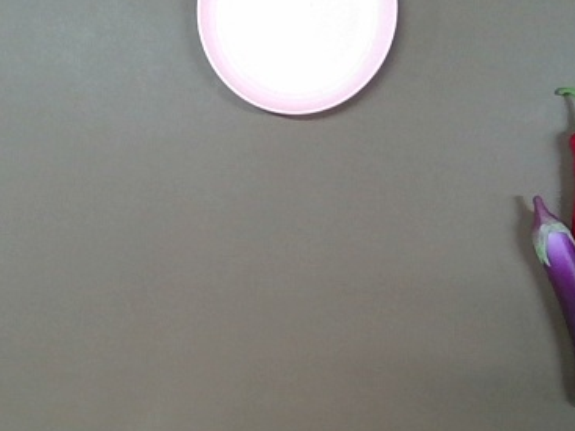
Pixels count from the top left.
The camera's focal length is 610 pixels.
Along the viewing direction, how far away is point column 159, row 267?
0.677 m from the camera.

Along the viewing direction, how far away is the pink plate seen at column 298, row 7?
0.633 m from the camera.

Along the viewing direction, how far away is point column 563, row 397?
0.677 m from the camera.

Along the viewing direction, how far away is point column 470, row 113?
0.648 m from the camera.

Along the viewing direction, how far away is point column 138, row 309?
0.683 m from the camera.

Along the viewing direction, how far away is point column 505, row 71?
0.643 m from the camera.

